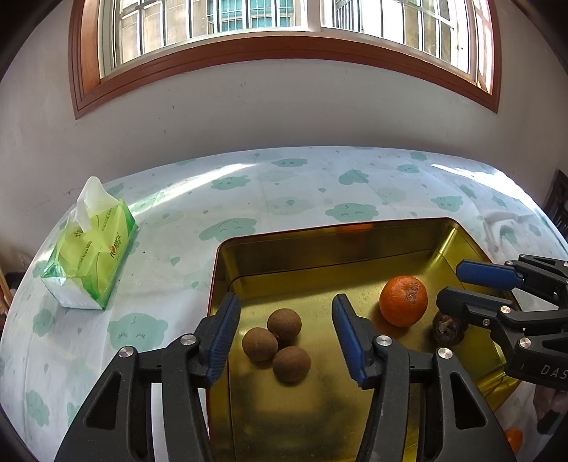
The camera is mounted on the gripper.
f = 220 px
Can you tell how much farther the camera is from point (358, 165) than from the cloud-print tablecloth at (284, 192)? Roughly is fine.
The front-to-back separation from the cloud-print tablecloth at (284, 192) back to point (358, 165) is 0.07 m.
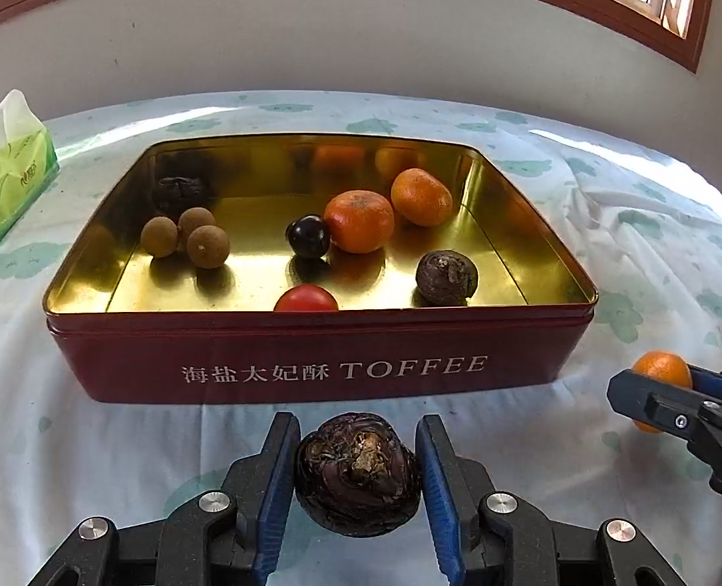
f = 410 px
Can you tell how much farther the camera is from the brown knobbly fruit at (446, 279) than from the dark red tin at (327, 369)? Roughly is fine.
The front-to-back separation from the dark red tin at (327, 369) back to the brown knobbly fruit at (446, 279) is 0.06 m.
